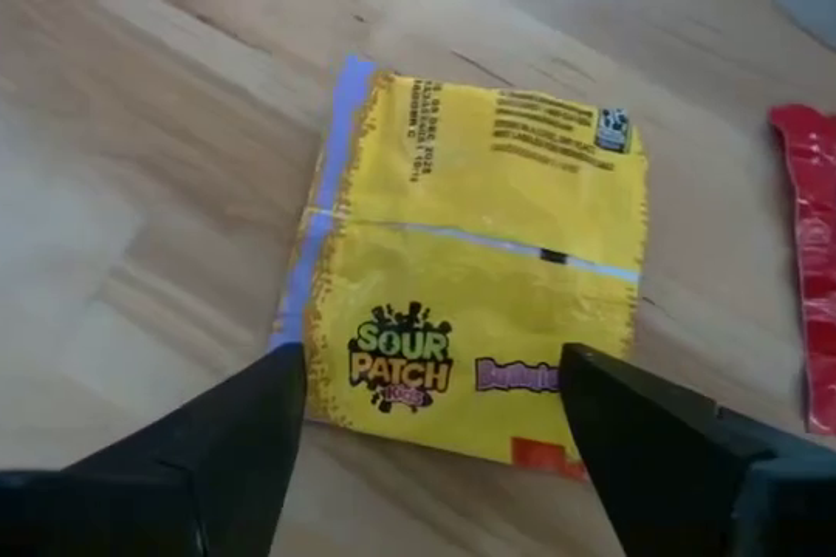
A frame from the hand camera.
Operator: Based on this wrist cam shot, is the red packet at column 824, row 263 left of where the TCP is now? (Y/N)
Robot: N
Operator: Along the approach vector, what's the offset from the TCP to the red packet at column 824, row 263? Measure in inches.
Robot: Around 0.7 inches
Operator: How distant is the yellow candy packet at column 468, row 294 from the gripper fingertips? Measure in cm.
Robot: Around 1.6 centimeters
